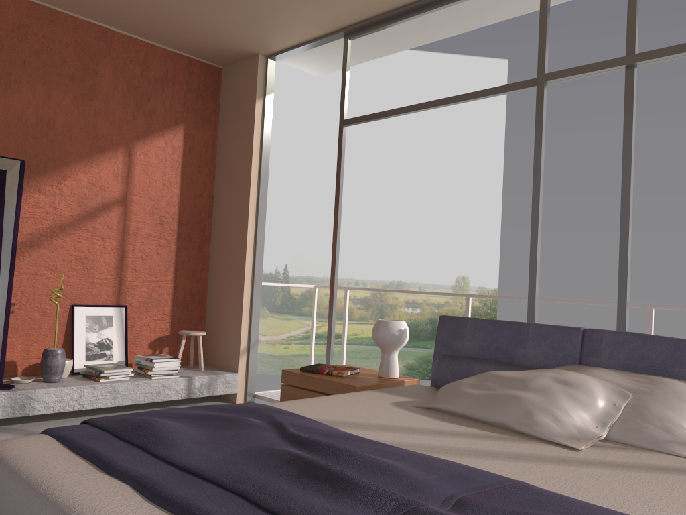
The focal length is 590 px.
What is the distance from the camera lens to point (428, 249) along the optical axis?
22.8 m

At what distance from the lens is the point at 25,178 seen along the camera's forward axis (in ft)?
14.9

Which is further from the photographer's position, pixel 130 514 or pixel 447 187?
pixel 447 187

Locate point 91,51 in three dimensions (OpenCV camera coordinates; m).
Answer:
(-2.07, -1.69, 4.89)

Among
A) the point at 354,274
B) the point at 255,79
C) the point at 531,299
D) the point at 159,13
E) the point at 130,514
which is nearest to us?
the point at 130,514

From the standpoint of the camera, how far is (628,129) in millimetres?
3219

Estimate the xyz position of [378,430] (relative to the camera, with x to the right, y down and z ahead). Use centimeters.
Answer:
(13, 64, 220)

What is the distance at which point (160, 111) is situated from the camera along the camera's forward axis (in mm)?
5340

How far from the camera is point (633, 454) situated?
6.77 feet

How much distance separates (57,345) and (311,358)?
90.8 inches

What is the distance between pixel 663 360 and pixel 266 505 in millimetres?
2010

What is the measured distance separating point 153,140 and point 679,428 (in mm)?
4588

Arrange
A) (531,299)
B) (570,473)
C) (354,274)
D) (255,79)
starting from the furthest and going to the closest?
(354,274), (255,79), (531,299), (570,473)

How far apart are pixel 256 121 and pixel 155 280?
1696mm

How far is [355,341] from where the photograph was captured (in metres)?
22.4

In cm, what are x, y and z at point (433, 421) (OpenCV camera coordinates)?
(36, 66, 240)

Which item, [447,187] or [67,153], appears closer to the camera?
[67,153]

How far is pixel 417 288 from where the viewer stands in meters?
22.7

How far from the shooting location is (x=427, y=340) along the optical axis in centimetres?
2268

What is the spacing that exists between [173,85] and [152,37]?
44 cm

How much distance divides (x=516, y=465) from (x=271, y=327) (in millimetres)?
20555

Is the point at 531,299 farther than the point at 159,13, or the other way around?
the point at 159,13

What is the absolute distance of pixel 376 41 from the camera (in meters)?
5.01
